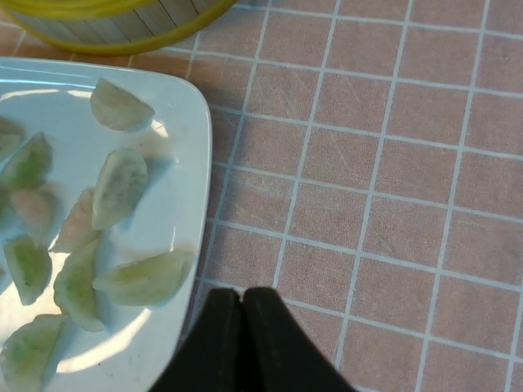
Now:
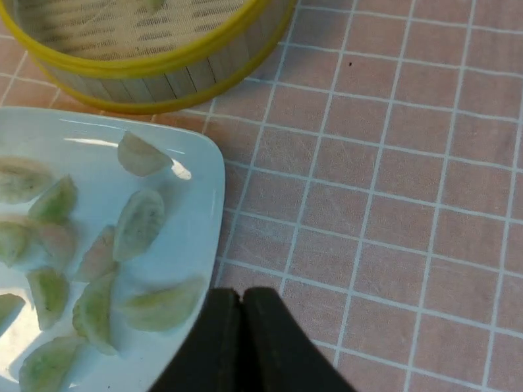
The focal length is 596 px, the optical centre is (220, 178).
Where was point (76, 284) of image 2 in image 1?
[55, 255]
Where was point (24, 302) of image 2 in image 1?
[4, 274]
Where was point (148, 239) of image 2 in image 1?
[131, 202]
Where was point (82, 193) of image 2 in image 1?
[57, 152]
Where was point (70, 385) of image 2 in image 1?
[58, 363]
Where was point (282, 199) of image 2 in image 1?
[280, 149]
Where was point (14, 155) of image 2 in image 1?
out of view
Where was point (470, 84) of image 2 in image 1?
out of view
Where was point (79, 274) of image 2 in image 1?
[58, 244]
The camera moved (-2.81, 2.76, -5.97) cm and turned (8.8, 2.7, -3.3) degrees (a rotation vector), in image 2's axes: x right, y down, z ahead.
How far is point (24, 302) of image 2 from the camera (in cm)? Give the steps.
Same point in image 1: (4, 274)
Lens distortion: small
With the camera's turn undone = (4, 274) rotated by (-8.8, -2.7, 3.3) degrees = (-45, 359)
Disparity in x = -45 - 24 = -69 px
Pixels from centre = -45 - 220 = -265 px
Depth = (focal length * move right - pixels from centre * move ahead) / disparity = (596 * (-2.81) - (-265) * (-5.97)) / (-69) = (-1674.76 - 1582.05) / (-69) = -3256.81 / (-69) = 47.2 cm
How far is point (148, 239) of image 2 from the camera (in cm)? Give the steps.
Same point in image 1: (131, 202)
Lens distortion: small
With the camera's turn undone = (131, 202) rotated by (-8.8, -2.7, 3.3) degrees = (96, 289)
Disparity in x = 96 - 148 = -52 px
Pixels from centre = 96 - 220 = -124 px
Depth = (focal length * move right - pixels from centre * move ahead) / disparity = (596 * (-2.81) - (-124) * (-5.97)) / (-52) = (-1674.76 - 740.28) / (-52) = -2415.04 / (-52) = 46.4 cm
